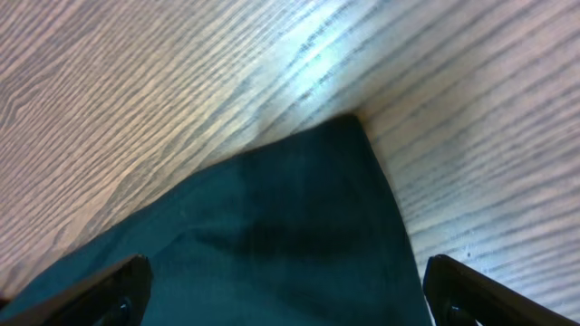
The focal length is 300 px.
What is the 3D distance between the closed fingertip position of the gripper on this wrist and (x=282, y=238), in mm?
88

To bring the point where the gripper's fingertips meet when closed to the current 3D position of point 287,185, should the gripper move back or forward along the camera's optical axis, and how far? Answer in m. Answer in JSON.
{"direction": "forward", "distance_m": 0.077}

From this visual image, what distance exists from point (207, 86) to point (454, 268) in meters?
0.147

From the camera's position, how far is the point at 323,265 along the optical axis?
178mm

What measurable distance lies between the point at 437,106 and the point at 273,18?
0.308 feet

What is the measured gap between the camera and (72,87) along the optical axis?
190 mm

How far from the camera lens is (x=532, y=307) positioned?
2.38 inches

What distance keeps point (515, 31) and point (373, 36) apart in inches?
2.39

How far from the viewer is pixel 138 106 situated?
0.600 feet

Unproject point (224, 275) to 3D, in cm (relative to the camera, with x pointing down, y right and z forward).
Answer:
(7.7, -4.3, 19.8)

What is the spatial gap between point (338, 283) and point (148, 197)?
5.40 inches

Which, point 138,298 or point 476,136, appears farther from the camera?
point 476,136

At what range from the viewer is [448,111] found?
14.4cm

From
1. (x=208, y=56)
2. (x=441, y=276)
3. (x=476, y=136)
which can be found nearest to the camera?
(x=441, y=276)

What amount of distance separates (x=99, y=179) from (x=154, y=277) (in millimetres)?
80

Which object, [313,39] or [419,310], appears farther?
[419,310]

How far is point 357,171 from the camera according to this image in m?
0.160

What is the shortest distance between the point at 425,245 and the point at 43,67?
26.3 cm

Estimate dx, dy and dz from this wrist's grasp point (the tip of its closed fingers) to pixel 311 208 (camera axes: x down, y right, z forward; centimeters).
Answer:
(-0.7, 1.4, 7.7)

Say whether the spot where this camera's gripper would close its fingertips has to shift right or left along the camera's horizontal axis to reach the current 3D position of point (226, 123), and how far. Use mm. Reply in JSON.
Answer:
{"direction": "left", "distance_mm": 36}

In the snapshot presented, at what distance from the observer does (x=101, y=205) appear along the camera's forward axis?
8.32 inches

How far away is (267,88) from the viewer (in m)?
0.161

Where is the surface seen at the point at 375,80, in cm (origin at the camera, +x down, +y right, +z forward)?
(-4.1, 4.4, 14.8)

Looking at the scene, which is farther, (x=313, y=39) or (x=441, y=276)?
(x=313, y=39)

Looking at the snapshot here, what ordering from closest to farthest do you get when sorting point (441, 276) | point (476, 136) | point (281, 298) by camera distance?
point (441, 276)
point (476, 136)
point (281, 298)

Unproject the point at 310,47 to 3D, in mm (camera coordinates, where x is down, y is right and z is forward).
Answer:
(-59, 12, 151)

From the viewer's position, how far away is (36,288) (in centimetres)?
24.3
